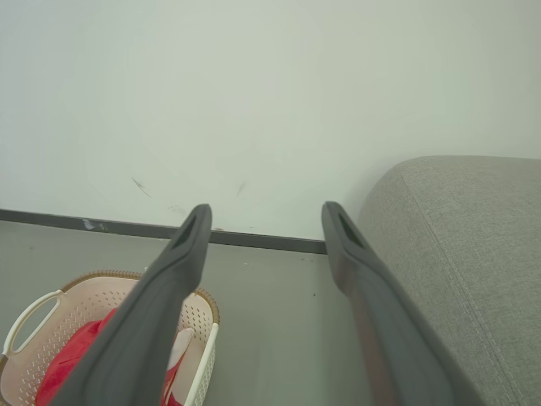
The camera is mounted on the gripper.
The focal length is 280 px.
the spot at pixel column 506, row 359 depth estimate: 0.214 metres
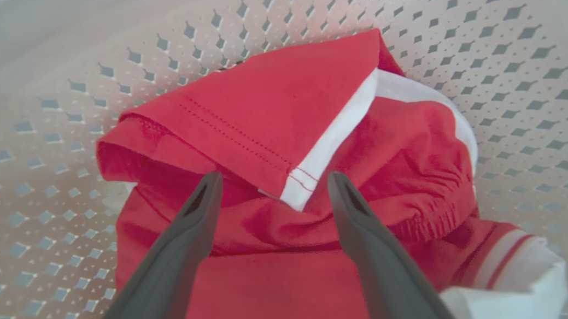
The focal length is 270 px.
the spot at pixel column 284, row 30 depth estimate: 0.139 metres
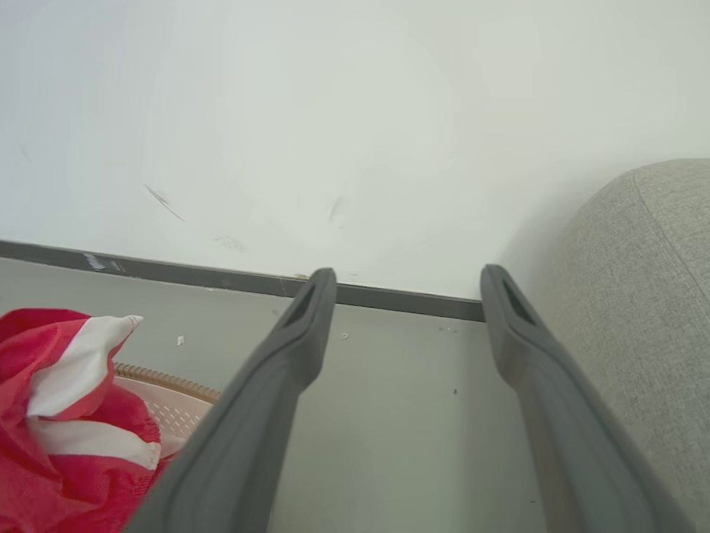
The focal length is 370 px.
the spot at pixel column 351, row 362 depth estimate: 0.535 metres
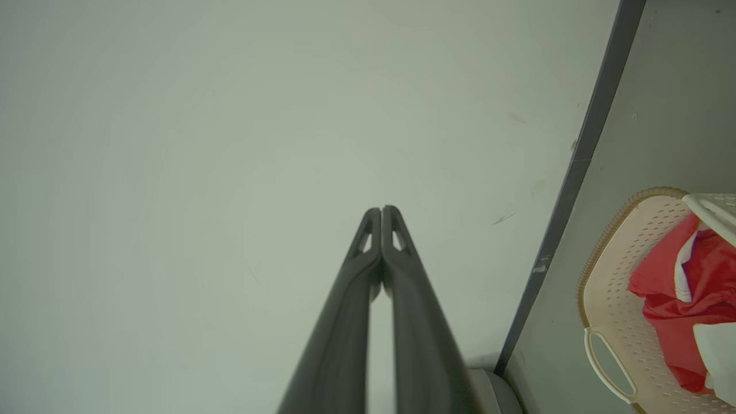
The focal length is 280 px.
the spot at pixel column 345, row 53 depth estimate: 0.452 metres
